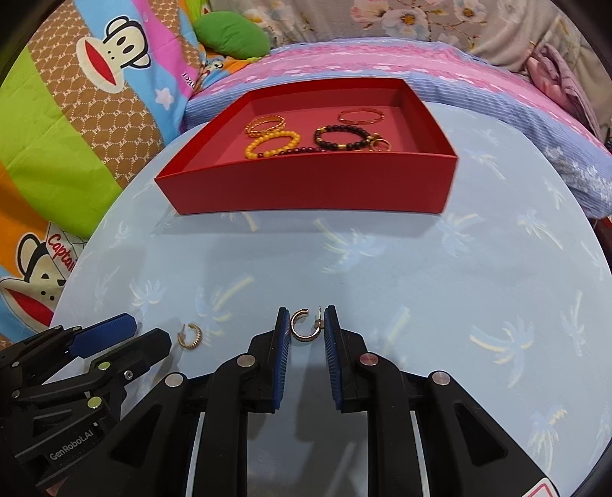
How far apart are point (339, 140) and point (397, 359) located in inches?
8.83

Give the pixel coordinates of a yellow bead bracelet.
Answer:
(272, 143)

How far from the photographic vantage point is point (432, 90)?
302 mm

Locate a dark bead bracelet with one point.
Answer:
(342, 138)

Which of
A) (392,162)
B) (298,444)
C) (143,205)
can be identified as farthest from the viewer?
(143,205)

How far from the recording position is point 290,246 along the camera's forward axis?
0.17 meters

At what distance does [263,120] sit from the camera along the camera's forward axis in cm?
31.2

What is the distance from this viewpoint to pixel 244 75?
1.578 ft

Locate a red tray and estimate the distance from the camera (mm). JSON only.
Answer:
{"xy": [306, 189], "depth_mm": 164}

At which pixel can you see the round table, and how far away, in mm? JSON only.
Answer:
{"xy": [421, 275], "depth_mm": 134}

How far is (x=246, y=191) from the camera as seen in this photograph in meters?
0.17

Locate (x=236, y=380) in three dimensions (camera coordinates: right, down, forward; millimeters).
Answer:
(-23, 40, 68)

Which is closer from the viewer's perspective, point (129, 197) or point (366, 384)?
point (366, 384)

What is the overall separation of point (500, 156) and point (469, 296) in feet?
0.66

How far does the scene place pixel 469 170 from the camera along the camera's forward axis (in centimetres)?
18.1

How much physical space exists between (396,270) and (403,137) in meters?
0.18

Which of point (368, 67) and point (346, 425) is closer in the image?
point (346, 425)

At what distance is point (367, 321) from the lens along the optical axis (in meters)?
0.12

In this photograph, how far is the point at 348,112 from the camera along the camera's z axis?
286 millimetres

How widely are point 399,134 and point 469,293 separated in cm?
19.9

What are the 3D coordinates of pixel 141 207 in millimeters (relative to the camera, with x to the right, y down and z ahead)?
(-215, -64, 248)
